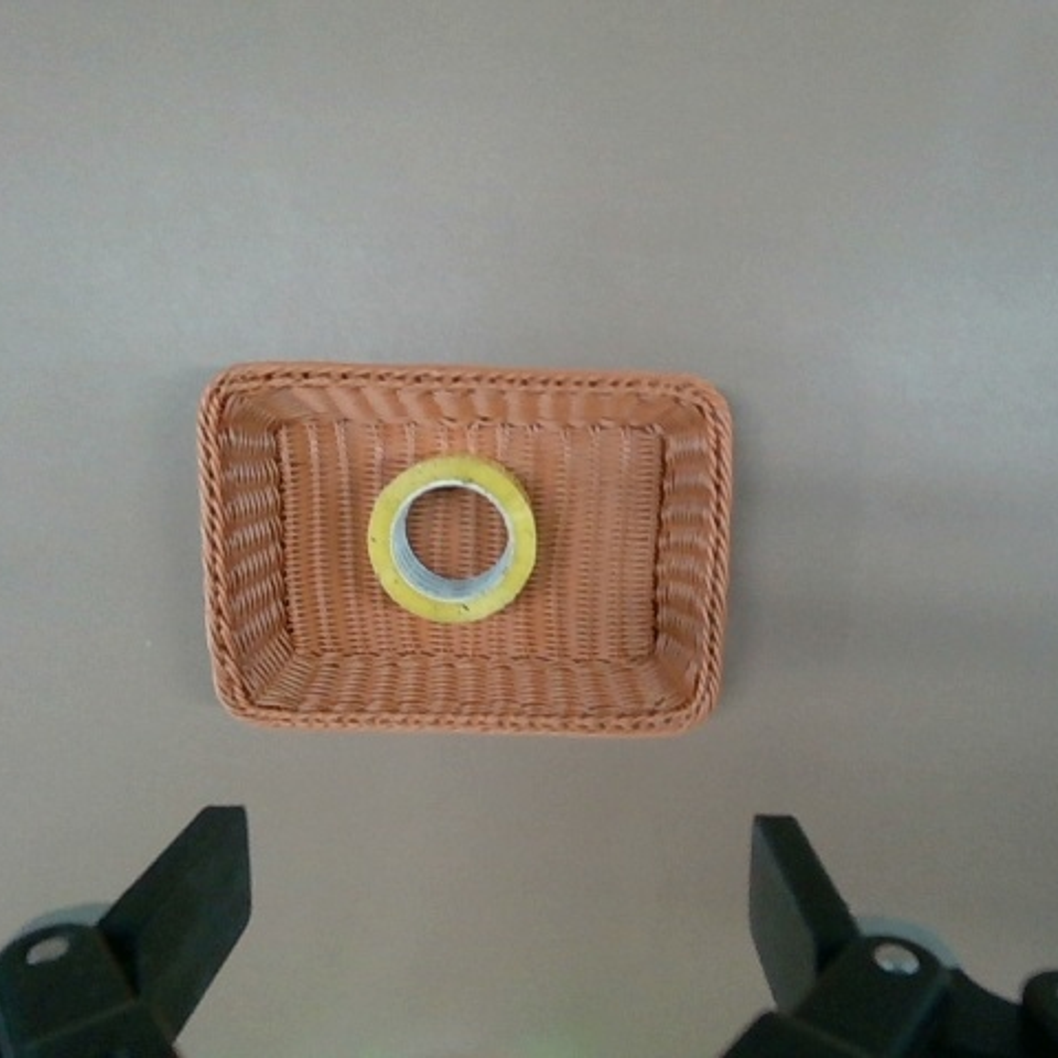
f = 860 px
width (the brown wicker basket) (cm):
24.1
est. length of the brown wicker basket (cm):
34.4
